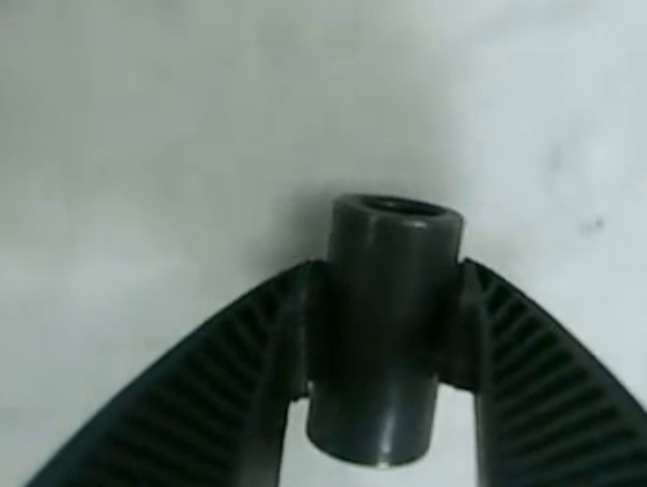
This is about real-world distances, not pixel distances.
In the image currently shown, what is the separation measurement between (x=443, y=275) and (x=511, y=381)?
21mm

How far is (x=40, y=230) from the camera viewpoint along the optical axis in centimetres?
13.2

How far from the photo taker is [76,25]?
0.12 metres

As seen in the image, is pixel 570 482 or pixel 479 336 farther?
pixel 479 336

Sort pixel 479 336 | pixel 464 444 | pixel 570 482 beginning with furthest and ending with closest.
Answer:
1. pixel 464 444
2. pixel 479 336
3. pixel 570 482

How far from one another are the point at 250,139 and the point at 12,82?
3.4cm

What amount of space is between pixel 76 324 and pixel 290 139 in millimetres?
46

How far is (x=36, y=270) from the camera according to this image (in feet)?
0.44

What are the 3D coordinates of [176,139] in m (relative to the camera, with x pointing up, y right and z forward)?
(0.015, -0.021, 0.123)

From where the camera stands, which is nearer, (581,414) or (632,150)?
(581,414)

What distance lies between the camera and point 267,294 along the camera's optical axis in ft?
0.39

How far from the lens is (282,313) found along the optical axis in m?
0.11

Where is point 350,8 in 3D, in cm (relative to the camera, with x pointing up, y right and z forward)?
(3.1, 0.4, 11.2)

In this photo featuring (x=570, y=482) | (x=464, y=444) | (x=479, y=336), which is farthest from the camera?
(x=464, y=444)

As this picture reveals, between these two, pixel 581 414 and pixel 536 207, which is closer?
pixel 581 414

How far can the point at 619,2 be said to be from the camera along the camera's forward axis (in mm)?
108

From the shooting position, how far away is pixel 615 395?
98 millimetres

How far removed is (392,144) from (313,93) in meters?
0.01

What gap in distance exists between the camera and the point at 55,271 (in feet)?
0.44

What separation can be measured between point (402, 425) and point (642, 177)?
0.05 metres

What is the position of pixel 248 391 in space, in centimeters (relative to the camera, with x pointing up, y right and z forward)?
(-1.7, -0.9, 10.3)

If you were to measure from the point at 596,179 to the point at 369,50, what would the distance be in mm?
37

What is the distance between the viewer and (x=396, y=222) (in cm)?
11.3
